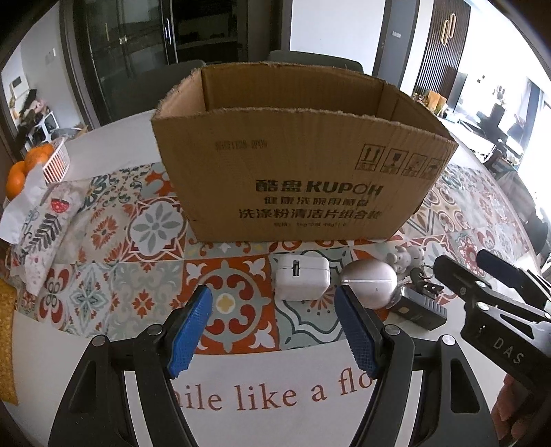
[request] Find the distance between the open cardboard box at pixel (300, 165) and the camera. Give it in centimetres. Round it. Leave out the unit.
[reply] 14
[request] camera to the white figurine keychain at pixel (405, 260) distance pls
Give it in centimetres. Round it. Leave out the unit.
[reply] 20
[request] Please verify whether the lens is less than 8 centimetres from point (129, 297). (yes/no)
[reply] no
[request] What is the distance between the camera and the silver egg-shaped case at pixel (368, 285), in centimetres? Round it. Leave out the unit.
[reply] 18
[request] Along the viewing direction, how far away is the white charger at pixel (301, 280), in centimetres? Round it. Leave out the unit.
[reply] 16
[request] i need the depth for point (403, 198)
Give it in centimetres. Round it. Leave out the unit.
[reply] 17
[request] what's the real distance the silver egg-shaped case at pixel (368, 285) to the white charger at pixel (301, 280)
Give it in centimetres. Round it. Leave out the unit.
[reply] 7
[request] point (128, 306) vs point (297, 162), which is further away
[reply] point (128, 306)
